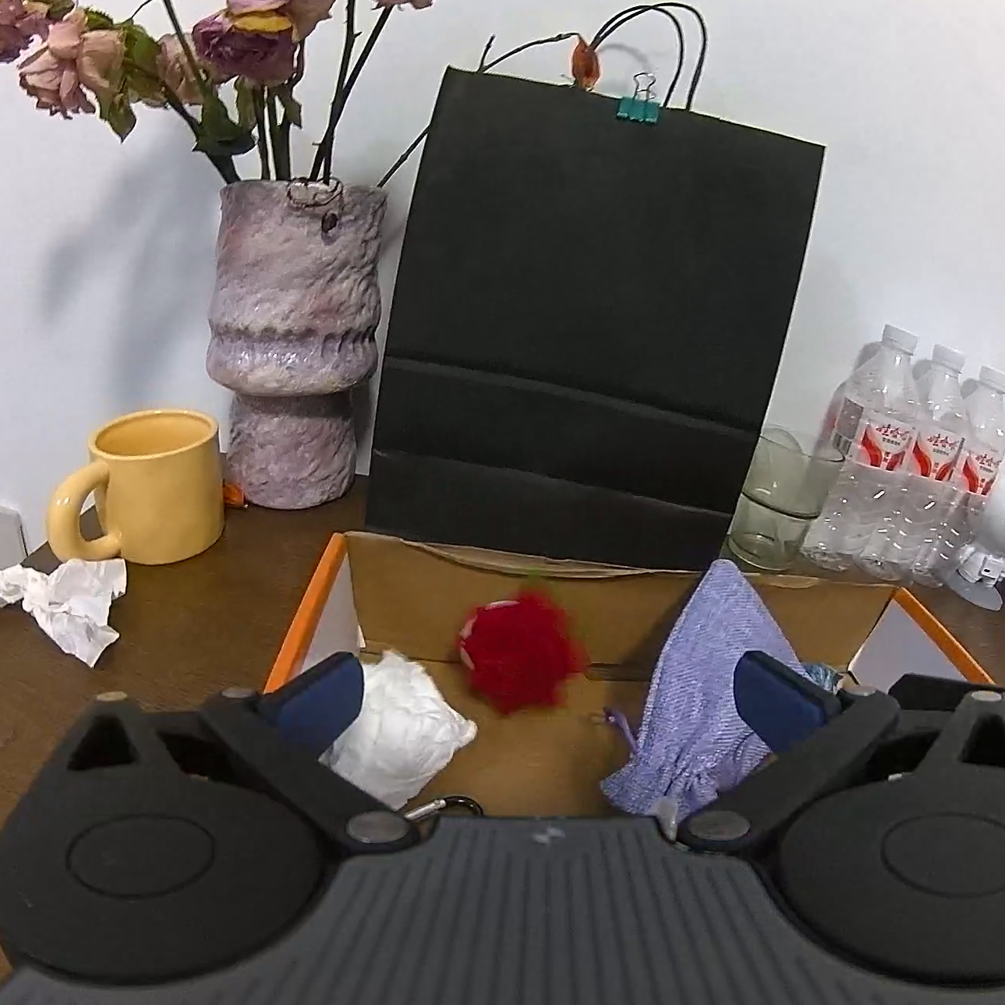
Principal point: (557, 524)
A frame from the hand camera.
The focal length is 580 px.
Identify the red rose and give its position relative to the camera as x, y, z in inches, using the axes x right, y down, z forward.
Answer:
(-0.5, 2.5, 10.2)
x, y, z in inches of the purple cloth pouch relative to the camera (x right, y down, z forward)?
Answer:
(2.7, 3.0, 9.2)
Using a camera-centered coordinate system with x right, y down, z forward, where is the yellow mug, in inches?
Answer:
(-9.7, -0.6, 11.5)
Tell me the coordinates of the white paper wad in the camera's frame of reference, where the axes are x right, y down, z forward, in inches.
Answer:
(-2.4, 3.4, 8.5)
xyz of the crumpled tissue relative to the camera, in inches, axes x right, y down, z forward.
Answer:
(-10.9, 2.0, 9.3)
